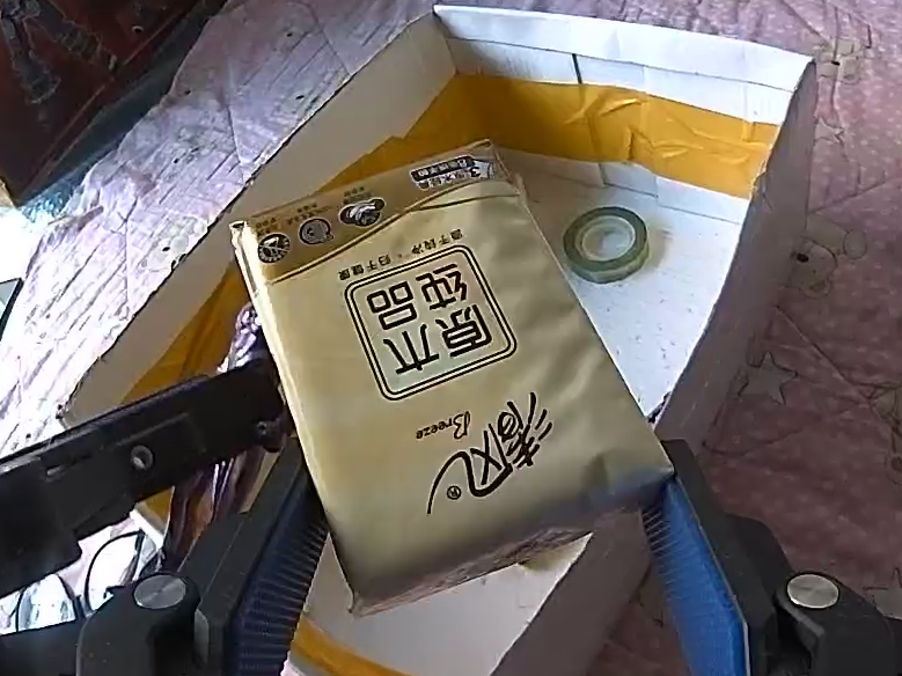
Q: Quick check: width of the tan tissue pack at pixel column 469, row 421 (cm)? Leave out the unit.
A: 5.0
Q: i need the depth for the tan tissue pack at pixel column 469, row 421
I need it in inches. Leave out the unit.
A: 4.1
